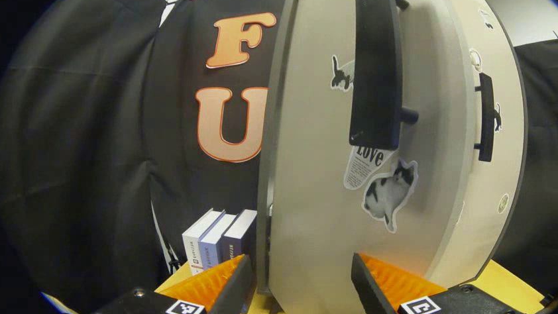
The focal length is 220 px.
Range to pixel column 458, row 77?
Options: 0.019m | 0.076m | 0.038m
0.076m
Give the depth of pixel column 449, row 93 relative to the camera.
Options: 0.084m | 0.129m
0.084m
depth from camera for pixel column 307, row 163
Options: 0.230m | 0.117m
0.230m
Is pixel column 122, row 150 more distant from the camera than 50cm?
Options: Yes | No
Yes
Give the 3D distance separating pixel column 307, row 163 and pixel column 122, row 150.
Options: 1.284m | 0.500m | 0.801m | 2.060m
0.801m
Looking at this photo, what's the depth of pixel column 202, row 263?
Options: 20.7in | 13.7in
13.7in
